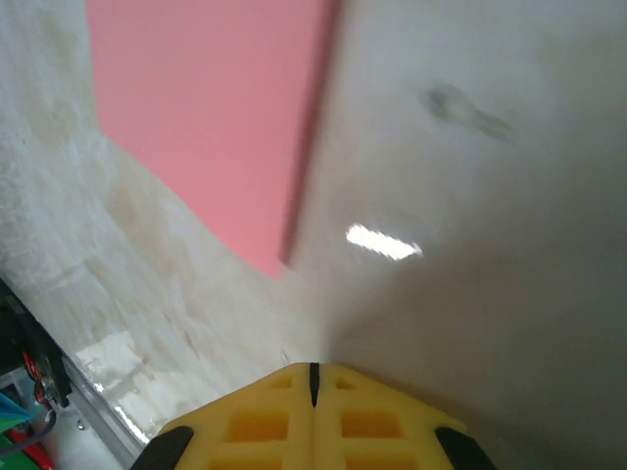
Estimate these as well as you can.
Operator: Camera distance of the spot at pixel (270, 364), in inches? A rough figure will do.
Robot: 4 in
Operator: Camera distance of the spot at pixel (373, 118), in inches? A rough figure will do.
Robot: 3 in
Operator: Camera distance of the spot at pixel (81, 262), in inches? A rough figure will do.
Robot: 8 in
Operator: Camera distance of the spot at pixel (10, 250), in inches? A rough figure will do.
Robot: 13 in
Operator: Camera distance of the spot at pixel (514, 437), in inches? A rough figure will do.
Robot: 3 in
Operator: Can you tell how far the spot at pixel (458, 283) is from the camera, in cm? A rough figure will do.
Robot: 7 cm
